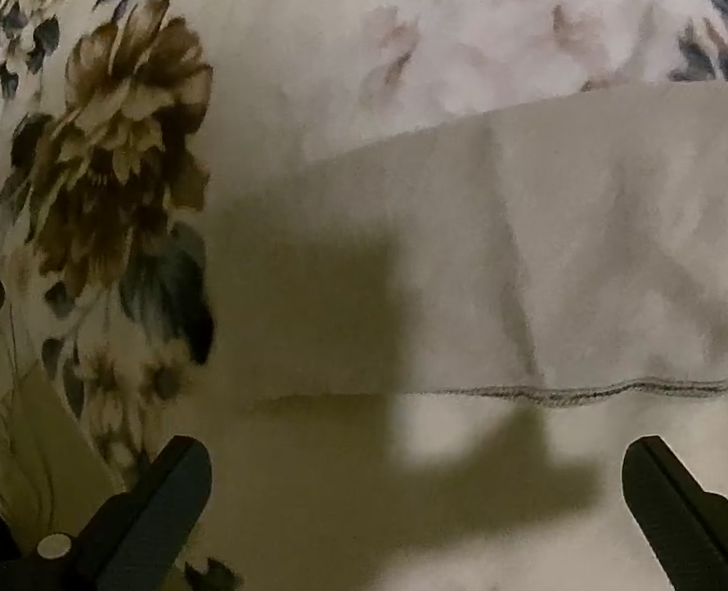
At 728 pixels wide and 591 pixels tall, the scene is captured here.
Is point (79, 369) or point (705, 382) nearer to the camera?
point (705, 382)

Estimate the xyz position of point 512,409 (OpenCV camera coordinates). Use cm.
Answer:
(4.2, 3.3, 13.6)

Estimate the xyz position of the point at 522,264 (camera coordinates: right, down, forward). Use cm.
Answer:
(4.3, -0.8, 13.1)

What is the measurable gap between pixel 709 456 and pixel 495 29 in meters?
0.145

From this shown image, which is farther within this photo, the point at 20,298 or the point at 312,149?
the point at 20,298

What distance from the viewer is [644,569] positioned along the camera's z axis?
4.53 inches

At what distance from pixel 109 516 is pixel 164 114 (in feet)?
0.580

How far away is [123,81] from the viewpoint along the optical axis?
0.705ft

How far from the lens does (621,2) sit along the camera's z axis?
129 mm

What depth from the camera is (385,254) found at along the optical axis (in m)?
0.150

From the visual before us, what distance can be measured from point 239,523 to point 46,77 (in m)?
0.281

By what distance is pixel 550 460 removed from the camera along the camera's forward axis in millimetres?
131

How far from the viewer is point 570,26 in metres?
0.133

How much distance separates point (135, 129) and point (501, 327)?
18.5cm

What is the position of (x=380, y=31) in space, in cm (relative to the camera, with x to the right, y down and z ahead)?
(0.4, -9.1, 15.7)

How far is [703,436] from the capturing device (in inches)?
4.35

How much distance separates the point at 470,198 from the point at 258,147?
8.3cm

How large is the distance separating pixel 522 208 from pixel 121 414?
0.181 metres

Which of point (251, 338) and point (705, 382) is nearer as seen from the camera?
point (705, 382)

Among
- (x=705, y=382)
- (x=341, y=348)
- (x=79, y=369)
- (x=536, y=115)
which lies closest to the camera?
(x=705, y=382)

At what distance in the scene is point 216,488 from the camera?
174 mm

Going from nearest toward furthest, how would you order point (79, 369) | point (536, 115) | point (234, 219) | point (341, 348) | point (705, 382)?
point (705, 382)
point (536, 115)
point (341, 348)
point (234, 219)
point (79, 369)

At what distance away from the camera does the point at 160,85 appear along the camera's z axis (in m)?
0.203
